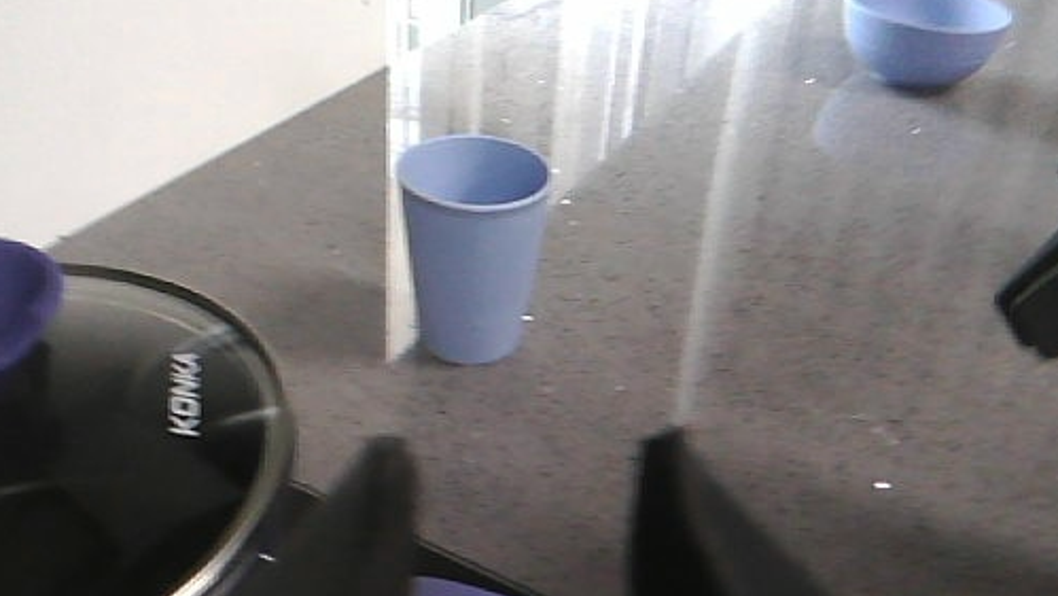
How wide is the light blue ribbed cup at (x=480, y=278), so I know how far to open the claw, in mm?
Around 68 millimetres across.

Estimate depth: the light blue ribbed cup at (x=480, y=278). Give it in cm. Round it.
54 centimetres from the camera.

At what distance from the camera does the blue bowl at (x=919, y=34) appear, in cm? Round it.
94 centimetres or so.

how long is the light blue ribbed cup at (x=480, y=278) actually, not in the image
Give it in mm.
Looks like 127 millimetres.

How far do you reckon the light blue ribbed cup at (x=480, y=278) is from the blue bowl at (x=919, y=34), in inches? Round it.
Best guess: 23 inches.

